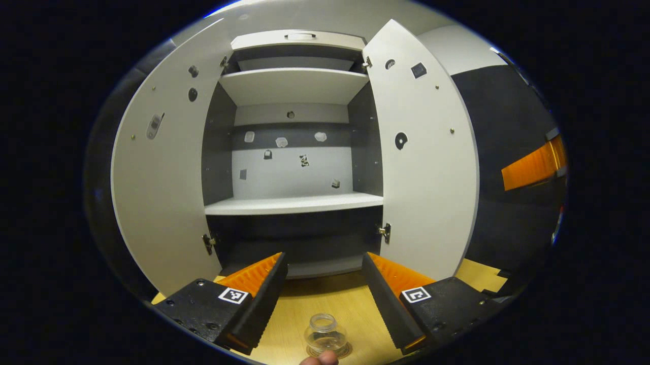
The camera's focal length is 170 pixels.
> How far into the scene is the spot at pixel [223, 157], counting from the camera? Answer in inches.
That's 18.6 inches.
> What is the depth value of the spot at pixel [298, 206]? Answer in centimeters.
Estimated at 36.1 centimeters.
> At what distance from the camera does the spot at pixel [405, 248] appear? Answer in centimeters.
It's about 30.0 centimeters away.
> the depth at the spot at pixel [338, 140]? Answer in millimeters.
652 millimeters or so.
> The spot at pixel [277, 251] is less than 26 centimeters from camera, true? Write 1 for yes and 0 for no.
0
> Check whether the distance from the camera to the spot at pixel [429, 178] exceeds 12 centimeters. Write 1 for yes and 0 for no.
1
